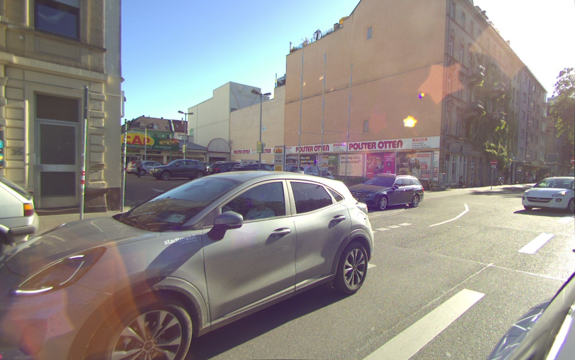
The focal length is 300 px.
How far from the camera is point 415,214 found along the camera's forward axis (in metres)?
11.3

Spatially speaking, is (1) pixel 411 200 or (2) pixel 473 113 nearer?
(1) pixel 411 200

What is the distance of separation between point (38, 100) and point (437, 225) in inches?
474

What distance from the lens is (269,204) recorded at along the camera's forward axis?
3516 millimetres

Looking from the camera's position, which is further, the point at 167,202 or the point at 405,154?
the point at 405,154

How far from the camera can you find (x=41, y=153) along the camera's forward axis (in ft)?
27.7

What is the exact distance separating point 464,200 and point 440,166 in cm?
1083

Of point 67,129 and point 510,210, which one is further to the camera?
point 510,210

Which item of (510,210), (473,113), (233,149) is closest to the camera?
(510,210)

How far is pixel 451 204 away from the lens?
49.2 ft

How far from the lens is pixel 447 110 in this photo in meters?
26.9

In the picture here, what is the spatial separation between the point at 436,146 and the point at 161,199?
28174 millimetres

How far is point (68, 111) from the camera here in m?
8.83

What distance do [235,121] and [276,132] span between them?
51.7ft

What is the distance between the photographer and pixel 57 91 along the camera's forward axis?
8488mm

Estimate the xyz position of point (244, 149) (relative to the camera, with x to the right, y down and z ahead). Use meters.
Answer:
(-7.55, -5.02, 57.93)

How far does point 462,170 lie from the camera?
30.8 m

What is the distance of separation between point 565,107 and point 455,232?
217ft

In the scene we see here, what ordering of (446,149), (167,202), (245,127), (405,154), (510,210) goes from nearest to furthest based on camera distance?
1. (167,202)
2. (510,210)
3. (446,149)
4. (405,154)
5. (245,127)

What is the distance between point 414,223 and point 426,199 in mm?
9233

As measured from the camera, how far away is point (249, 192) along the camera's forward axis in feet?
9.56

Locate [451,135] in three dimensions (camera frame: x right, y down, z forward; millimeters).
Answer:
(15668, -3684, 27688)

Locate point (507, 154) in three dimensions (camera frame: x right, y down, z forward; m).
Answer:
(30.21, -2.92, 40.16)
